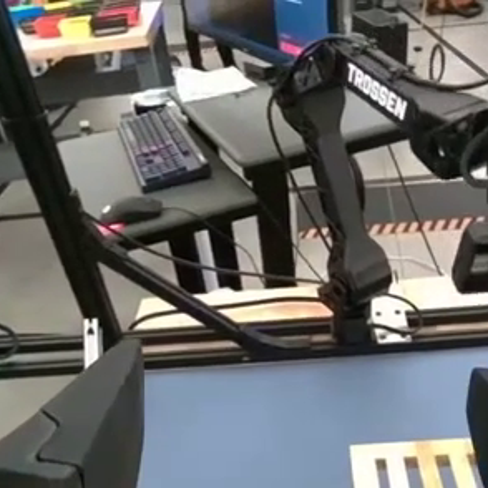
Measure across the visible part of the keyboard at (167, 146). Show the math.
Real size ≈ 15.2 cm
Endpoints: (131, 160), (190, 138)
Apparent size = √((190 − 131)² + (160 − 138)²) = 63 px
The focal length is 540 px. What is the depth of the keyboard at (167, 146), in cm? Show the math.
Distance from the camera = focal length × real size ÷ apparent size = 540 × 15.2 ÷ 63 = 130.3 cm
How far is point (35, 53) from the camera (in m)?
2.266
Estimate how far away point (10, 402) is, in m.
1.905
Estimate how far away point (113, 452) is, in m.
0.080
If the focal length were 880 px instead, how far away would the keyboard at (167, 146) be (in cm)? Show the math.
Distance from the camera = focal length × real size ÷ apparent size = 880 × 15.2 ÷ 63 = 212.3 cm
